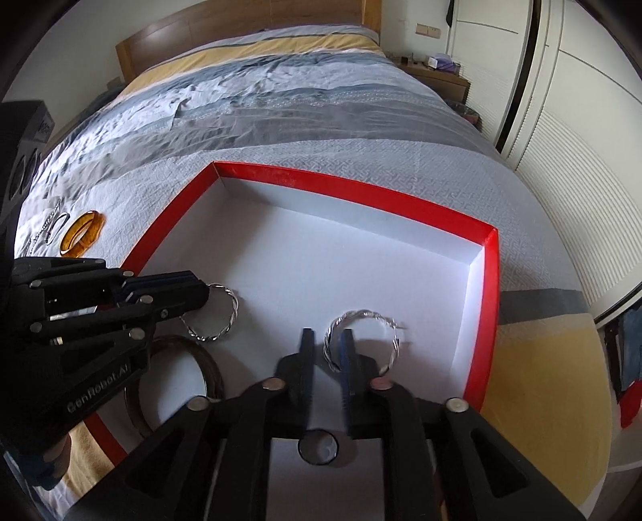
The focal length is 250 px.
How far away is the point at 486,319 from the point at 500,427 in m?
0.069

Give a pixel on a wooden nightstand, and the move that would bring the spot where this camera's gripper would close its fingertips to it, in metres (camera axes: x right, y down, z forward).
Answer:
(438, 78), offset (0.619, -1.116, 0.821)

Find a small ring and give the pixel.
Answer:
(318, 446)

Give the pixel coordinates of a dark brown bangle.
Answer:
[209, 369]

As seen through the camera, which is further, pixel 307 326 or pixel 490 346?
pixel 307 326

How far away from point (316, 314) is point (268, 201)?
0.091 meters

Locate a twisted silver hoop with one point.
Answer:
[228, 316]

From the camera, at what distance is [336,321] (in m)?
0.132

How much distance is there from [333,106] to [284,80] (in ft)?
0.831

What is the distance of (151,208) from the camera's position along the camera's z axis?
18.8 cm

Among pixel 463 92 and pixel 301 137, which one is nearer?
pixel 301 137

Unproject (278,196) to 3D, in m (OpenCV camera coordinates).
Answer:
(-0.034, -0.054, 0.166)

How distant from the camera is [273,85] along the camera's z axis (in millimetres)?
403

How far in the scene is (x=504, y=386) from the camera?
105 mm

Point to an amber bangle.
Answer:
(81,234)

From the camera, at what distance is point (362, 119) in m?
0.265

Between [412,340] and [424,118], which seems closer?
[412,340]

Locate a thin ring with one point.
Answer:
(49, 229)

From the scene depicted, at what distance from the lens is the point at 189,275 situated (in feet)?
0.436

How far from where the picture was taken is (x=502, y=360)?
0.370 feet

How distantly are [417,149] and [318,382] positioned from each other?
0.766ft

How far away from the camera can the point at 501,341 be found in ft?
0.390

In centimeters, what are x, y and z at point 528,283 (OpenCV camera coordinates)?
(15.1, 0.8, 13.9)
